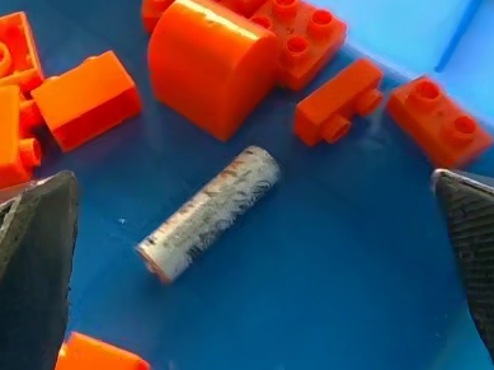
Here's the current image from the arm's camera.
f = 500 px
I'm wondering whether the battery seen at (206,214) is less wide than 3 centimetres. yes
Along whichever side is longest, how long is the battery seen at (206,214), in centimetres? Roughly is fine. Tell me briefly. In real life, the battery seen at (206,214) is about 5 centimetres long.
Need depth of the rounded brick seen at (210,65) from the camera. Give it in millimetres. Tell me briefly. The estimated depth of the rounded brick seen at (210,65) from the camera is 148 millimetres.
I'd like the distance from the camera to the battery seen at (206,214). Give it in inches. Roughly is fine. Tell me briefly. The z-distance from the camera to the battery seen at (206,214) is 6 inches.
